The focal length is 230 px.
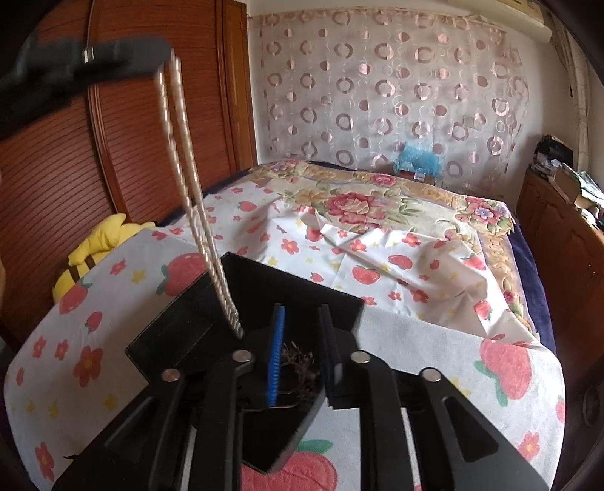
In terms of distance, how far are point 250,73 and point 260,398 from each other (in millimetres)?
2393

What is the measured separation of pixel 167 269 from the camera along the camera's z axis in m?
0.277

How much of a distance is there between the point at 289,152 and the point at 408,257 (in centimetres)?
172.9

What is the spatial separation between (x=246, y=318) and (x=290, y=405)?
0.302ft

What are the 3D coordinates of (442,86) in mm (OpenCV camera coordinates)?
(1042, -1239, 1137)

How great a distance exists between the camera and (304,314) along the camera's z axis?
0.580ft

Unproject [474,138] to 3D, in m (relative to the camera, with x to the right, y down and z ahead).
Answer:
(1.314, -0.881, 1.225)

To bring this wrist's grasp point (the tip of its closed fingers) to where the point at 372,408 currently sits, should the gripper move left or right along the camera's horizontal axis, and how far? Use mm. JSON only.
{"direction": "right", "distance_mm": 19}

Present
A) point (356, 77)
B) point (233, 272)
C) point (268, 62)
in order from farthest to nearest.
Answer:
point (268, 62)
point (356, 77)
point (233, 272)

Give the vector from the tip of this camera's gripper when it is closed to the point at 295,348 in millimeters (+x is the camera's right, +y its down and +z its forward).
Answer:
(-5, 37, 42)

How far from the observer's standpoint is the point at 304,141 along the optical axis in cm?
191.2

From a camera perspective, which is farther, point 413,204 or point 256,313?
point 413,204

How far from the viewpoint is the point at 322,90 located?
1.558 meters

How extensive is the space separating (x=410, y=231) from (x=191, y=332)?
81.6 cm

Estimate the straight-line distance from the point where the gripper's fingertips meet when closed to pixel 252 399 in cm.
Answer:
6.9

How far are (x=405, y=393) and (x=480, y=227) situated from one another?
3.531ft

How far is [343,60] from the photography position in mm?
1327

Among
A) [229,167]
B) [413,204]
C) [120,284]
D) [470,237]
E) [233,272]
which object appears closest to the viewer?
[233,272]

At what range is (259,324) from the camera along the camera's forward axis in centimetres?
20.0

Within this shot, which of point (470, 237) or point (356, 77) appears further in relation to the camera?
point (356, 77)

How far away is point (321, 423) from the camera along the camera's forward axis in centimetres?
13.5

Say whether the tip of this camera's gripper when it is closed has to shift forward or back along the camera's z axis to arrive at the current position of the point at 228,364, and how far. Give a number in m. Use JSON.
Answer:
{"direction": "back", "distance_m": 0.059}

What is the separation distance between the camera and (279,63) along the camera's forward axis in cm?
151.1

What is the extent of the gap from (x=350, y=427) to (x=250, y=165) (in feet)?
7.459

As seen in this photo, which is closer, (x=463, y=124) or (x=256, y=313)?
(x=256, y=313)

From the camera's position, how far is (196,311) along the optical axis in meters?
0.180

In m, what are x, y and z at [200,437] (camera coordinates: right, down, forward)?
(-0.025, 0.045, 0.040)
